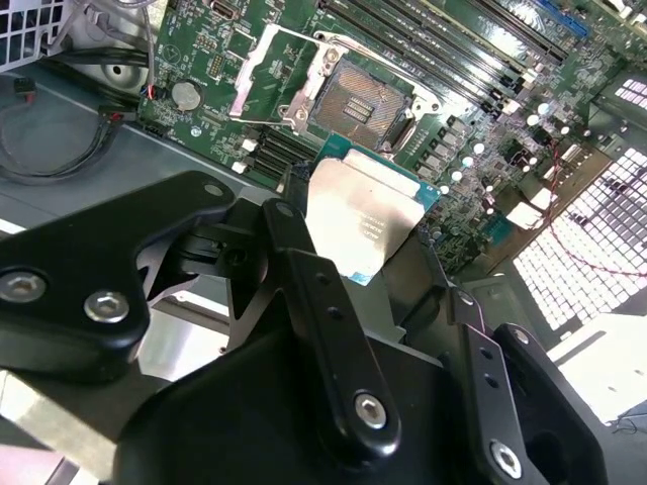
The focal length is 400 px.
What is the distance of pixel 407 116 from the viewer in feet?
0.952

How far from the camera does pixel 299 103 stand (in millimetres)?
282

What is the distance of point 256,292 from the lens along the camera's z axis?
0.103 meters

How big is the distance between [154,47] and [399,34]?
0.166 metres

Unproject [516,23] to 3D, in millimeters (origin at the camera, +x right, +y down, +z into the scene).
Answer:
(124, -138, 253)

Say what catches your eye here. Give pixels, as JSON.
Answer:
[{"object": "cpu cover", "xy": [251, 76]}]

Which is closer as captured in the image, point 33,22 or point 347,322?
point 347,322

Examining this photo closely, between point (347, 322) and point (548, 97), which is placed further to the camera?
point (548, 97)

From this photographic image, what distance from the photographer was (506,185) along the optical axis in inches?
12.63

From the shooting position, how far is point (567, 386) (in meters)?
0.100

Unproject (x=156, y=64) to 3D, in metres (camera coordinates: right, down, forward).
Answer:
(-0.116, -0.123, 0.277)

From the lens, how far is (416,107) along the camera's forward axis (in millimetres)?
283

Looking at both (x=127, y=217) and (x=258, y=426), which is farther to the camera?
(x=127, y=217)

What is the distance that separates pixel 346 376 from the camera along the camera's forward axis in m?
0.067

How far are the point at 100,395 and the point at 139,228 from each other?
3.4 cm

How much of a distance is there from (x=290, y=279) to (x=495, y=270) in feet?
0.943

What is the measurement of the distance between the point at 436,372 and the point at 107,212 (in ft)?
0.262

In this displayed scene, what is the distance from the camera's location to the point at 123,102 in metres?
0.305
